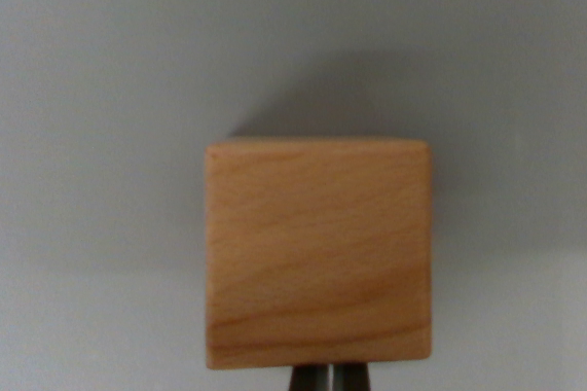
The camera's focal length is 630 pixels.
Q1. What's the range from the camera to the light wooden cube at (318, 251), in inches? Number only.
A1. 4.5

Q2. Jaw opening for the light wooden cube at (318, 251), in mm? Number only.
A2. 41

